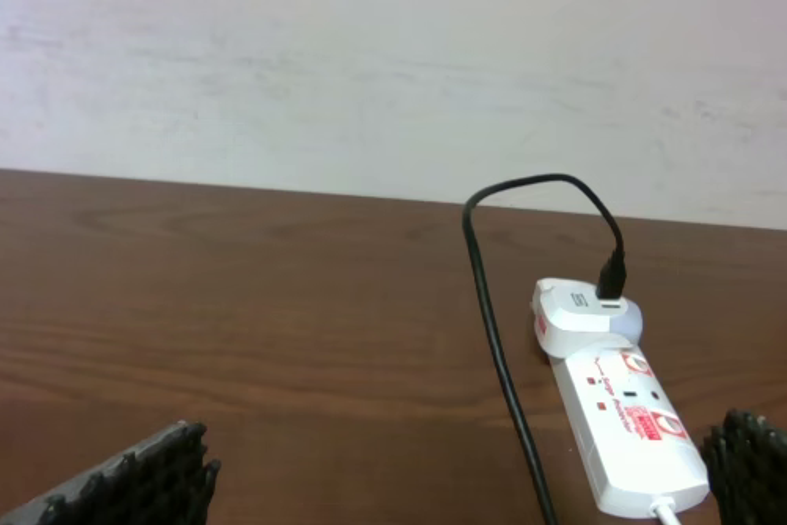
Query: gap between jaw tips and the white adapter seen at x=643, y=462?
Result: Approximately 21.4 centimeters
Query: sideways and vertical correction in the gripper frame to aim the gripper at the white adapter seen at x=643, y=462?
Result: Right: 10.5 centimeters / down: 12.9 centimeters
